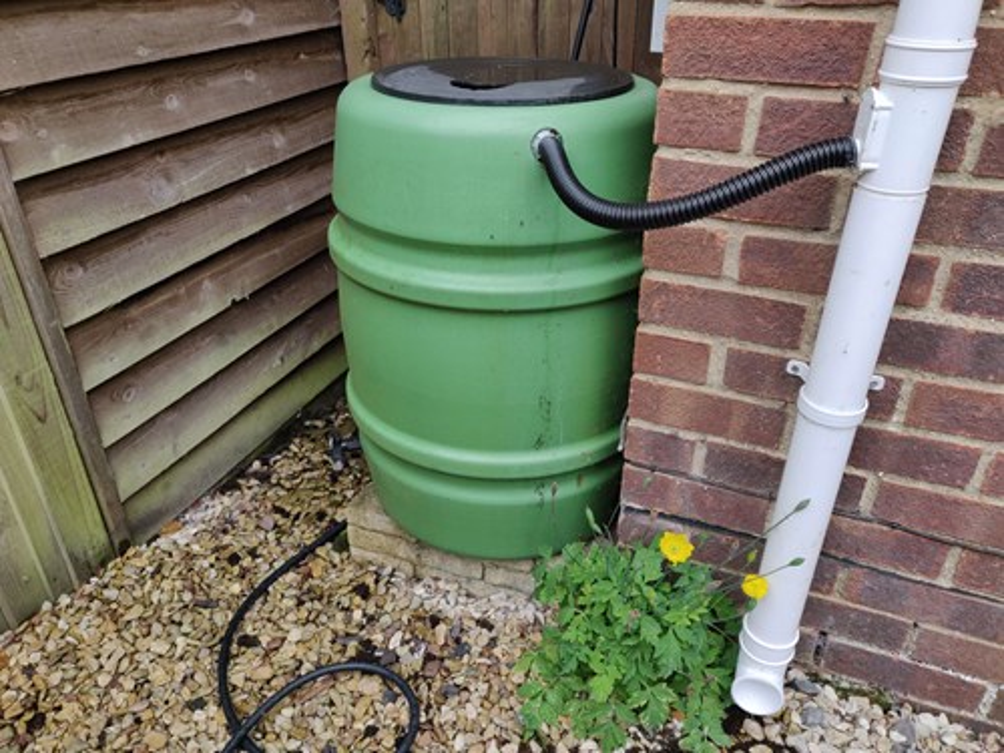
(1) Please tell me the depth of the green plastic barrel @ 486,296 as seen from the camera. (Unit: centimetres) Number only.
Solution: 143
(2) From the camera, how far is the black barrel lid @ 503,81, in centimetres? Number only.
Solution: 147
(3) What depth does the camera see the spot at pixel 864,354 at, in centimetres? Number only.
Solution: 126
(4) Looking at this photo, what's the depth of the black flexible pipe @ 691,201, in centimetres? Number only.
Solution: 123
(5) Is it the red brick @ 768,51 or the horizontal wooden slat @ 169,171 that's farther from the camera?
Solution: horizontal wooden slat
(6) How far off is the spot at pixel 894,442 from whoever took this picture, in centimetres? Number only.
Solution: 137
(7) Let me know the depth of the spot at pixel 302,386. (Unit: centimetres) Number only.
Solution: 224
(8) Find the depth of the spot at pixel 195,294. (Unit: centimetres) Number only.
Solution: 188
